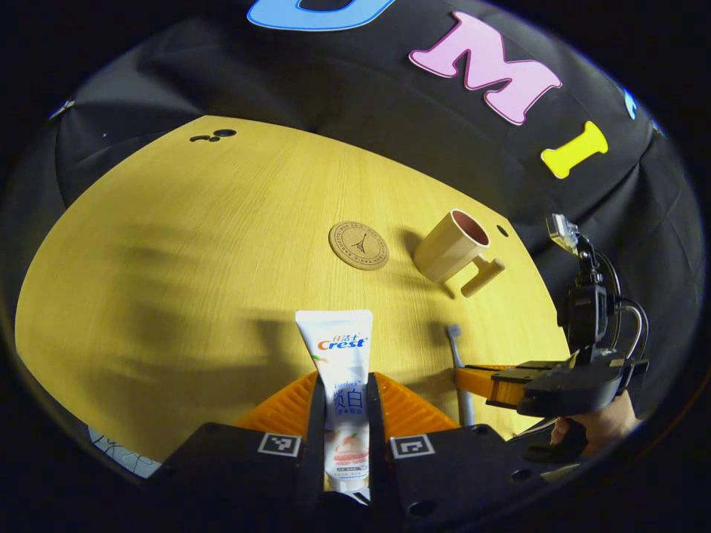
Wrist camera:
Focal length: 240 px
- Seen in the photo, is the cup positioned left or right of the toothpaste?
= right
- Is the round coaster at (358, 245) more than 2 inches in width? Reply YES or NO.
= YES
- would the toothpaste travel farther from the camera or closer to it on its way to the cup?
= farther
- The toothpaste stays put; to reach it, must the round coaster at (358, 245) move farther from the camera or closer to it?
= closer
